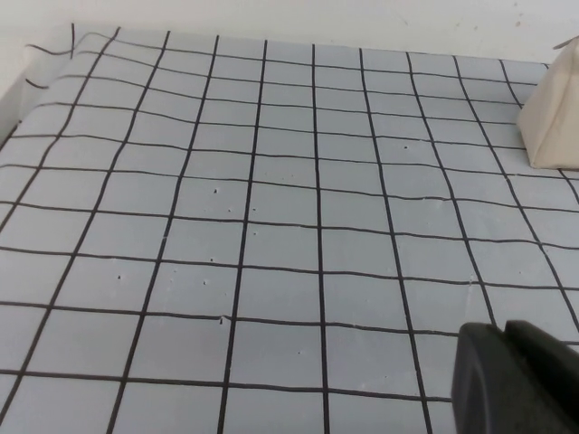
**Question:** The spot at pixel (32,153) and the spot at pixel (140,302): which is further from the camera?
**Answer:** The spot at pixel (32,153) is deeper.

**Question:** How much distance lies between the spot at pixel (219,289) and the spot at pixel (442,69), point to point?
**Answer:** Looks like 38.3 cm.

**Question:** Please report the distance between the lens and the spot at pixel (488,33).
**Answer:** 57.3 cm, roughly.

